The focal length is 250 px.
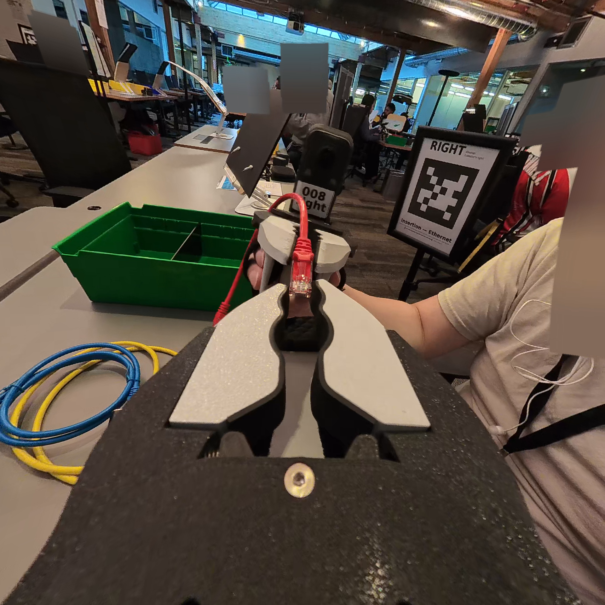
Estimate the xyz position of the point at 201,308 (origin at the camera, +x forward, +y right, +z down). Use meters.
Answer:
(0.440, -0.175, 0.010)

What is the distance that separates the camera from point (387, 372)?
78 millimetres

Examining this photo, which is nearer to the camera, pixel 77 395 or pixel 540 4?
pixel 77 395

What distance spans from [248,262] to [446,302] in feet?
1.096

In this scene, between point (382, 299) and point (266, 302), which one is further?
point (382, 299)

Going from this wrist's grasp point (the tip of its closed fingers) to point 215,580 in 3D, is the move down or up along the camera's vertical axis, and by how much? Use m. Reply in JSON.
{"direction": "down", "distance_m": 0.050}

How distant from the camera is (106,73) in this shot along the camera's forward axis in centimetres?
239.8

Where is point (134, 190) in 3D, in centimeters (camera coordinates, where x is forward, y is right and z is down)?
(92.2, -61.1, -40.7)

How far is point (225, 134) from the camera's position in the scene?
222.6cm

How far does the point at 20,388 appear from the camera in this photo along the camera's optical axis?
268 millimetres

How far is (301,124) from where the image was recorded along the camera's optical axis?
1.858m

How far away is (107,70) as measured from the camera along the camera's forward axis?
7.904 ft

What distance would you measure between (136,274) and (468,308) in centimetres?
50.0

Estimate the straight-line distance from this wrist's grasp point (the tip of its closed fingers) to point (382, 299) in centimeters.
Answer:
31.6

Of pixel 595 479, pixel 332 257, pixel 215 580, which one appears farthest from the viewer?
pixel 595 479

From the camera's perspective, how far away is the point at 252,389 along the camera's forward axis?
7.1 centimetres

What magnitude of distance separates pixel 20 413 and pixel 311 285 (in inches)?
14.25

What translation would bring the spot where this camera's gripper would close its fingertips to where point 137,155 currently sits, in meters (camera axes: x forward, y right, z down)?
(3.733, -2.523, -2.232)

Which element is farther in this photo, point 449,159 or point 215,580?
point 449,159

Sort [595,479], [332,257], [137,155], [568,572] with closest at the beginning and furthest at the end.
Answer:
[332,257] < [595,479] < [568,572] < [137,155]

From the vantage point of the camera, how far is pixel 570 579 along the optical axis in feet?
0.897

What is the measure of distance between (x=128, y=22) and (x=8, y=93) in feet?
19.861

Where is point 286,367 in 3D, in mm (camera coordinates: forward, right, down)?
(379, -23, 97)

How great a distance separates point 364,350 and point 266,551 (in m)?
0.057

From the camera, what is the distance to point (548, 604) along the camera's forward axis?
38 mm

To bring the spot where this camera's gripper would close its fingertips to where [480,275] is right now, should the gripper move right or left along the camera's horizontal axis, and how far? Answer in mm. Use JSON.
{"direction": "right", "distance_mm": 265}

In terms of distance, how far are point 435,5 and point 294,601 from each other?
22.184 ft
